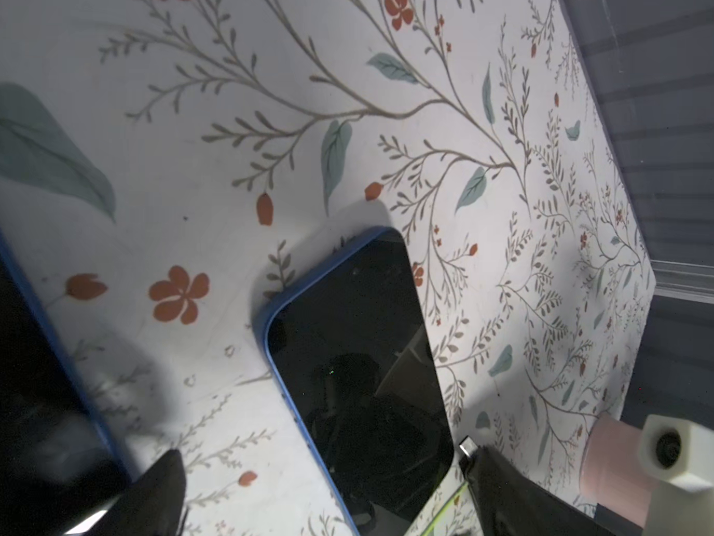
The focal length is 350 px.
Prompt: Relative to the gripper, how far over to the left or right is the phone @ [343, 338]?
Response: right: 6 mm

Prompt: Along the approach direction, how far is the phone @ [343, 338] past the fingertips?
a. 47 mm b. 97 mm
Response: a

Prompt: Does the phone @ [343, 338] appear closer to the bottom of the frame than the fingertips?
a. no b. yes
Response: a

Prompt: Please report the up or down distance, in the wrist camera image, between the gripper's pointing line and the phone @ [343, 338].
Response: up: 4 mm

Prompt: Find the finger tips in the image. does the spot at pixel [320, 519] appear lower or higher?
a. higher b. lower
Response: b

